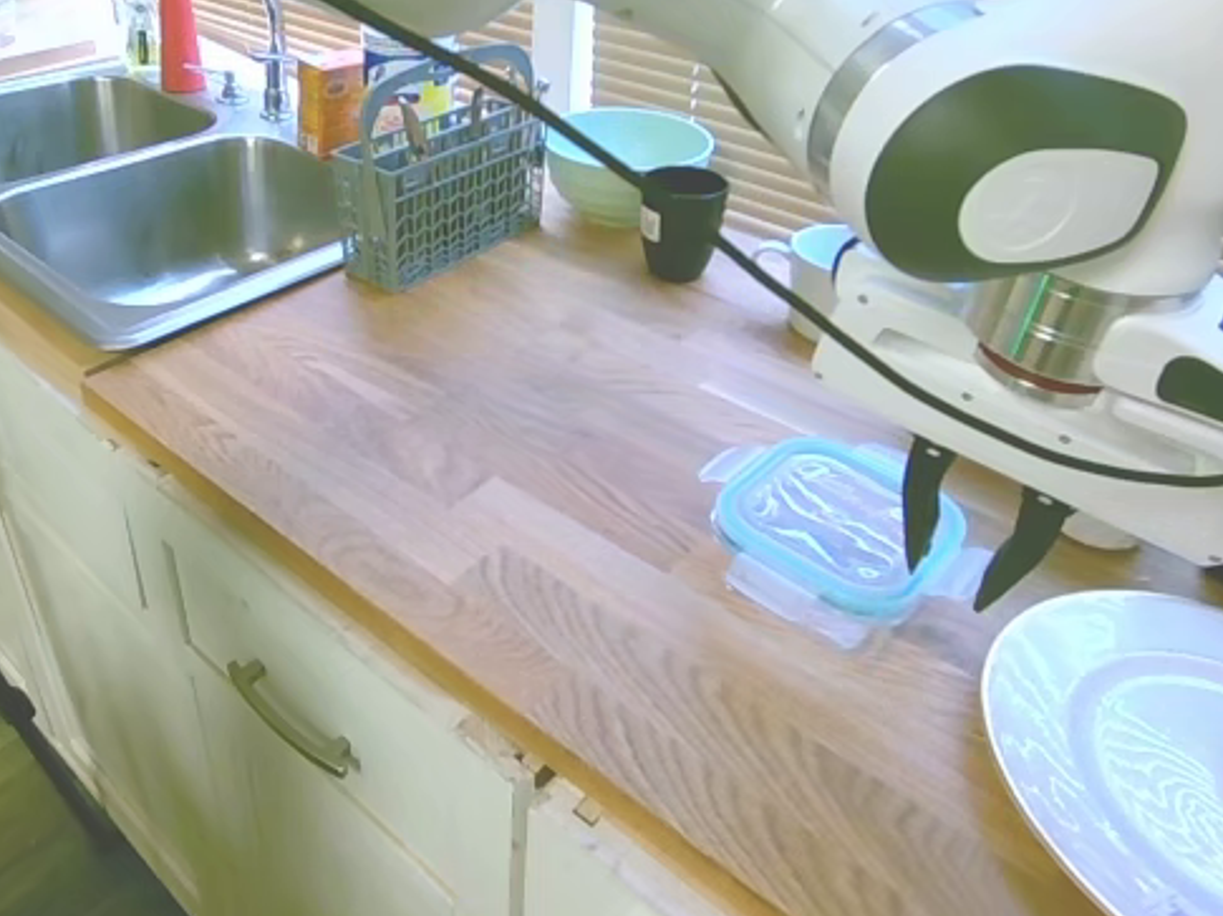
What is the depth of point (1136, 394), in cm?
40.9
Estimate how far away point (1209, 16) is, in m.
0.324
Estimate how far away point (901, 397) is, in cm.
49.5
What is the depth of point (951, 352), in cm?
46.9
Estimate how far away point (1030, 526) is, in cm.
48.4
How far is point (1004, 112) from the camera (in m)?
0.317
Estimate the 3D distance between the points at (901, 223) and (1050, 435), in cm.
17.8
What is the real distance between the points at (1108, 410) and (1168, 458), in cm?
2.9
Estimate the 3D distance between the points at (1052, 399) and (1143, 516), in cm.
6.1
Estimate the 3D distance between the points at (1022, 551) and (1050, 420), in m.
0.084
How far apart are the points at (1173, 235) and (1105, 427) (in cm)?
10.3
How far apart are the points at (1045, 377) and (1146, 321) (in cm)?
5.1
